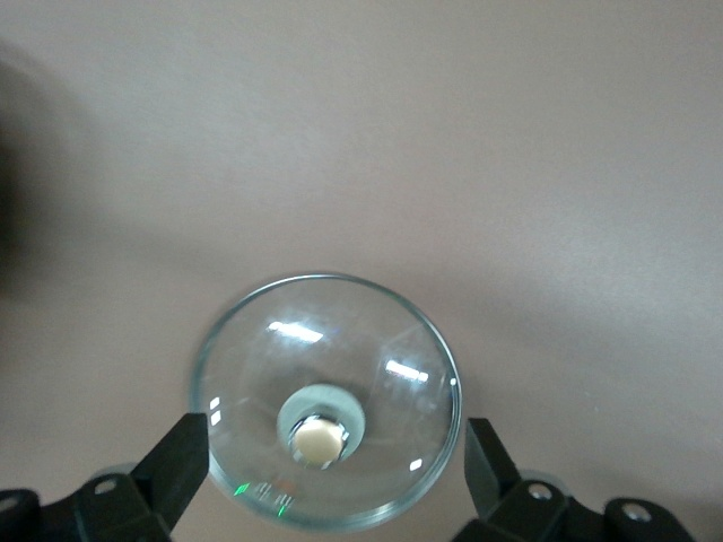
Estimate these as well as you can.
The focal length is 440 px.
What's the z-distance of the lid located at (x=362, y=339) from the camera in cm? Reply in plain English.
The estimated depth of the lid located at (x=362, y=339) from the camera is 38.3 cm.
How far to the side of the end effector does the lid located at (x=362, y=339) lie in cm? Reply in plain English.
The arm's lateral step to align the jaws with the lid located at (x=362, y=339) is 0.7 cm to the right.
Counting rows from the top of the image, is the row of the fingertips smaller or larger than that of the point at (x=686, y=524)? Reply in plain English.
The row number is smaller for the fingertips.
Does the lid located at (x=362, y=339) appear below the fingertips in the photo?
No.
